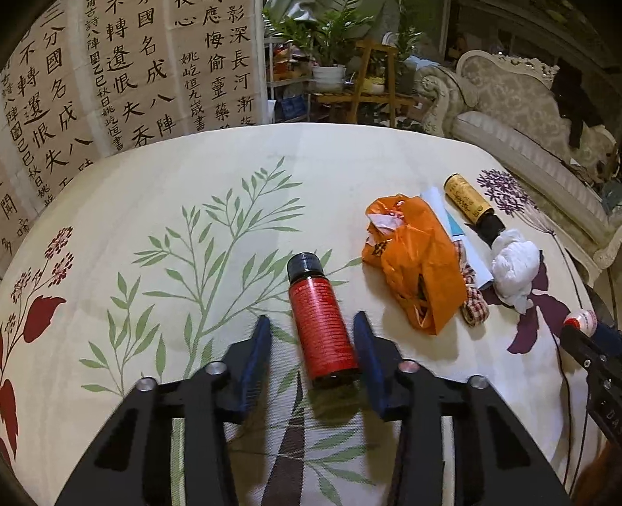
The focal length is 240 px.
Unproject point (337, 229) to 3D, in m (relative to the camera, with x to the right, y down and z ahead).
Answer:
(0.019, -0.017, 0.172)

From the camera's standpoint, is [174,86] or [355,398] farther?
[174,86]

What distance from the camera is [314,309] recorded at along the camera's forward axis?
11.3cm

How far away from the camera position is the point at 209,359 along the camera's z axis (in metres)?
0.11

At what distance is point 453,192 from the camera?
0.19 metres

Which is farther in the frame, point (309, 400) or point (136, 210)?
point (136, 210)

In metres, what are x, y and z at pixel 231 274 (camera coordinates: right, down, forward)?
(-0.050, 0.013, 0.146)

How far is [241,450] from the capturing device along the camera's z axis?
0.265ft

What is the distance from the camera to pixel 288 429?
8.9 cm

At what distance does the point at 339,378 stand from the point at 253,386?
41 millimetres

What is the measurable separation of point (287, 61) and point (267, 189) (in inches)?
54.81

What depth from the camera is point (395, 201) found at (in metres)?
0.14

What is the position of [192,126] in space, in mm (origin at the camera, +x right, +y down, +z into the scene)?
(-412, -445, 698)

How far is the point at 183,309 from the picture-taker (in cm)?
12.8

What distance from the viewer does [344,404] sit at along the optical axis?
98 mm

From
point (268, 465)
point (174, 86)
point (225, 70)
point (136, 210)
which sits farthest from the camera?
point (225, 70)

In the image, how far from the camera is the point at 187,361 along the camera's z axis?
108mm

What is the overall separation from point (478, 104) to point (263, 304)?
2134mm

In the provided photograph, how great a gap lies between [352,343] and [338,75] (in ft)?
3.74

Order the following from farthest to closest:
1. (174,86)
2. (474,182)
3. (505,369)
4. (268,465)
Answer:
(174,86) > (474,182) > (505,369) > (268,465)

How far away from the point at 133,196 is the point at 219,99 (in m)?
0.71

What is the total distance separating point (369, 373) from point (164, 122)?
870 millimetres

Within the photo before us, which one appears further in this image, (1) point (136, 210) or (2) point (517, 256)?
(1) point (136, 210)
